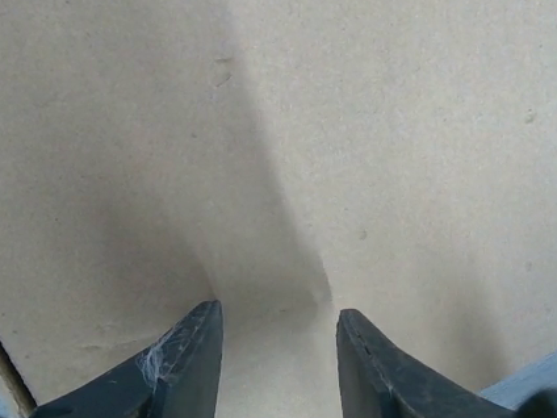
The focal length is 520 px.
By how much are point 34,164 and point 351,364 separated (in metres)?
0.116

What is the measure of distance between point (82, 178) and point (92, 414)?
0.363ft

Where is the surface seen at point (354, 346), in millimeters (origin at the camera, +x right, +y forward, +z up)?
(16, 108, -29)

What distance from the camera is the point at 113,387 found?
0.084 m

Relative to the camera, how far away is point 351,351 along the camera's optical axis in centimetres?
10.9

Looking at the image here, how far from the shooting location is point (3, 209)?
0.534 ft

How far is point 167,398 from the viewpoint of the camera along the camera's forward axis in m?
0.079

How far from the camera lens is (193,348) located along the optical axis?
104 millimetres

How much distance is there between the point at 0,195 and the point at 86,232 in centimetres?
2.8

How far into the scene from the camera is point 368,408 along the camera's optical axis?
87mm

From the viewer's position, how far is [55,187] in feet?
0.539

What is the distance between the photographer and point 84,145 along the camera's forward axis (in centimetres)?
16.4

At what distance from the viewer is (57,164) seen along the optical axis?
0.163 m

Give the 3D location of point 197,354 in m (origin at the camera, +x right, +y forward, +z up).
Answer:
(-0.017, 0.104, -0.030)

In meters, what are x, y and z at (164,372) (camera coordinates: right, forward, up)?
(-0.020, 0.091, -0.029)
